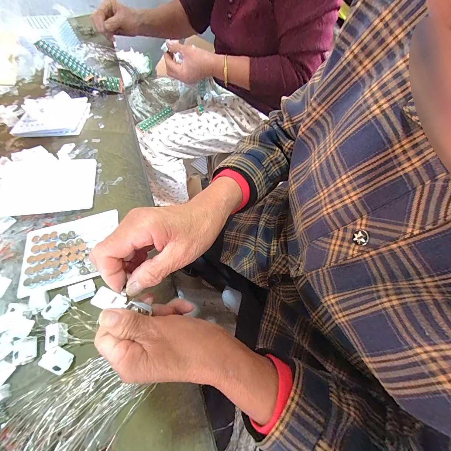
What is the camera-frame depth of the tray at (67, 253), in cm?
30.0
